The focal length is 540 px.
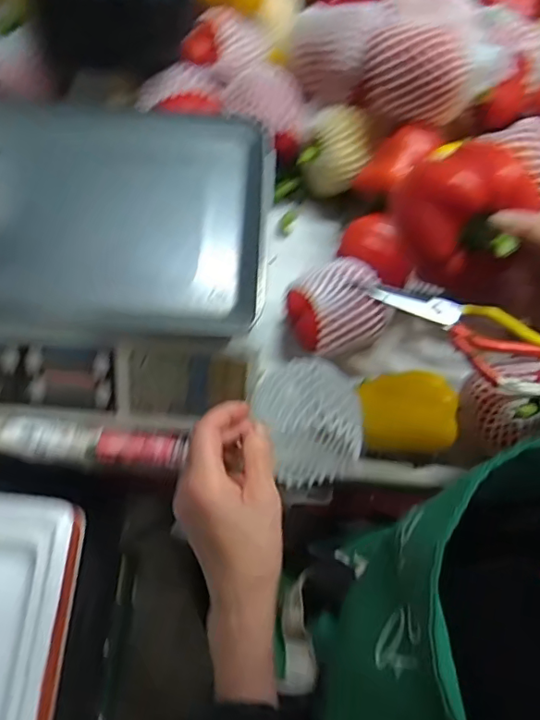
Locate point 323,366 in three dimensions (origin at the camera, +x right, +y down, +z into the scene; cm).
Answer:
(4.9, 0.6, 49.7)

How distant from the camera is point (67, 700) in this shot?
2.461 ft

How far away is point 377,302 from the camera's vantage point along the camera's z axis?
0.537m

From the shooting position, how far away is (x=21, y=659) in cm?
46.5

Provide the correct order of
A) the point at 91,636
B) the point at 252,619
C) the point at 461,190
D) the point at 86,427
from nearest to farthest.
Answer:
the point at 252,619 < the point at 461,190 < the point at 86,427 < the point at 91,636

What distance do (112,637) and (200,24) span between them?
896 millimetres

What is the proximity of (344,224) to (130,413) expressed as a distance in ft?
1.107

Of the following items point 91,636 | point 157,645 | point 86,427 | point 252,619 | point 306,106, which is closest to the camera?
point 252,619

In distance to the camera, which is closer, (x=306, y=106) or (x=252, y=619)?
(x=252, y=619)

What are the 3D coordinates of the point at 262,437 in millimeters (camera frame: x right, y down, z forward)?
(-6, 54, 374)

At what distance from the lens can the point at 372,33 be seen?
21.76 inches

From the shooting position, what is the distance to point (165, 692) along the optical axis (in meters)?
1.167

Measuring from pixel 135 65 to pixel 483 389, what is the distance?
1.637 ft

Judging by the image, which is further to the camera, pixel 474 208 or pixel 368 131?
pixel 368 131

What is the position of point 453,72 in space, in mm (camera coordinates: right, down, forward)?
(172, -270, 514)

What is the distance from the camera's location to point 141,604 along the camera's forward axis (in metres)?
1.207

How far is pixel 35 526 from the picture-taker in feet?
1.583

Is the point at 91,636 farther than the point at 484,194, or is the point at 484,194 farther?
the point at 91,636

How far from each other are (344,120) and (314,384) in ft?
1.006

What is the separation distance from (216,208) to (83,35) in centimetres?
22.5

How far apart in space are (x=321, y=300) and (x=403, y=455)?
0.575 feet

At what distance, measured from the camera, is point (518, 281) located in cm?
39.0

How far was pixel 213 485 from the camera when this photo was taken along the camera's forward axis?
33.8 centimetres
